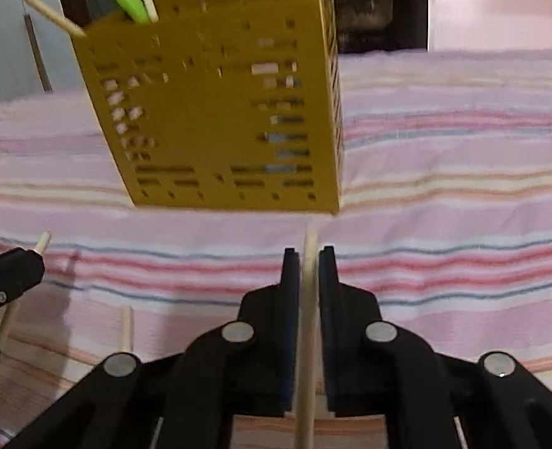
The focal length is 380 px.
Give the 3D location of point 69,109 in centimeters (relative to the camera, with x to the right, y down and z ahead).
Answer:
(-26.0, -13.0, 41.2)

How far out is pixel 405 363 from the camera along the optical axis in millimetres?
70

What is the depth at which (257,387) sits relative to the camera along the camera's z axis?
7.2 centimetres

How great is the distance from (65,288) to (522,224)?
284mm

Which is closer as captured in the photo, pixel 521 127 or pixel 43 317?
pixel 43 317

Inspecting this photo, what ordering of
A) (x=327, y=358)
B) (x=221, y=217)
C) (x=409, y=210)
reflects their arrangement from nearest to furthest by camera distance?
(x=327, y=358) → (x=409, y=210) → (x=221, y=217)

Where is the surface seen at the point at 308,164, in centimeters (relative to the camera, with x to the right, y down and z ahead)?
(1.9, -3.4, 21.7)

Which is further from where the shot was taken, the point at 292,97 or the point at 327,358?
the point at 292,97

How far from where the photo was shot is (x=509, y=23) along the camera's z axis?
0.84 m

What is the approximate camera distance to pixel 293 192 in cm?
23.3

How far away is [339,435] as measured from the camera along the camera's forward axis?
14.1 centimetres

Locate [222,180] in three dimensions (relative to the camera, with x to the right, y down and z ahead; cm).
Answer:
(-3.4, -2.7, 23.9)

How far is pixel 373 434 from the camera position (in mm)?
139

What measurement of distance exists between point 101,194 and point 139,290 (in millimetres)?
110

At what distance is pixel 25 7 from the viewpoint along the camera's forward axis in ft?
4.40

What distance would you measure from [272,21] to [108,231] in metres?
0.18

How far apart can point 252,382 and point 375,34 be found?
1104 millimetres

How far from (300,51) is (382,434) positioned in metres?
0.18

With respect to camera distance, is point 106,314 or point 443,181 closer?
point 106,314

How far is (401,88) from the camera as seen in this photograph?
0.32 metres

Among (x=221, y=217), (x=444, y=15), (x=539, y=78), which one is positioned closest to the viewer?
(x=221, y=217)

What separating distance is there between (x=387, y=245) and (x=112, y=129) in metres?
0.18

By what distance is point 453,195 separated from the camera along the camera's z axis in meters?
0.22
